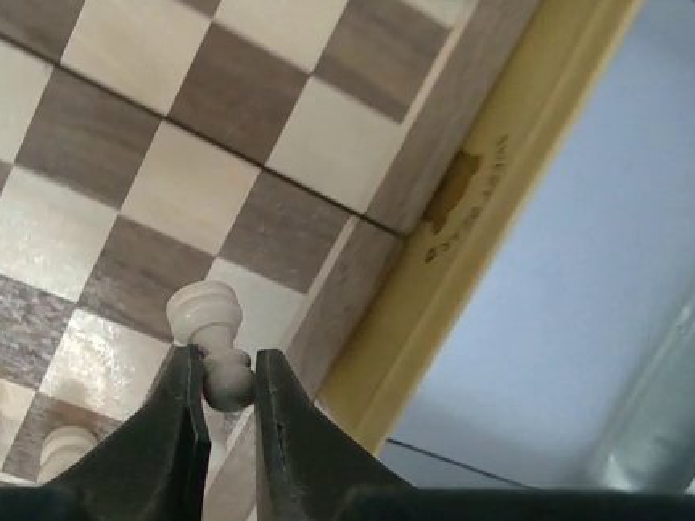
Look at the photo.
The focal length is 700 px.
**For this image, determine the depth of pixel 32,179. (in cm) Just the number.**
17.6

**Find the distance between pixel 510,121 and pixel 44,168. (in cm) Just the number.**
13.0

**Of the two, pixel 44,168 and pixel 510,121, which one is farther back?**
pixel 510,121

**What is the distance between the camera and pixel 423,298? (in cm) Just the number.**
20.9

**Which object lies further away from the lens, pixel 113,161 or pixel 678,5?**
pixel 678,5

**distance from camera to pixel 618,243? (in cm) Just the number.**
27.7

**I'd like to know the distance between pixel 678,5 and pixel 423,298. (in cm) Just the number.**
13.4

